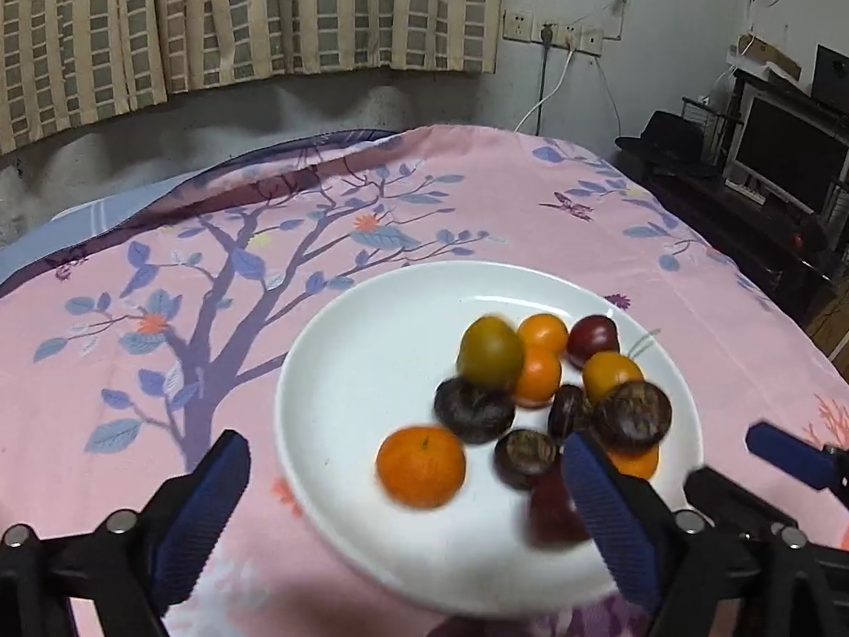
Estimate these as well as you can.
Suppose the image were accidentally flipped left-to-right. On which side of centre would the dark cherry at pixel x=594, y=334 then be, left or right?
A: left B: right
A
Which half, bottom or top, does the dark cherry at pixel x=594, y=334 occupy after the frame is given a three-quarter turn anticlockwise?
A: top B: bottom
B
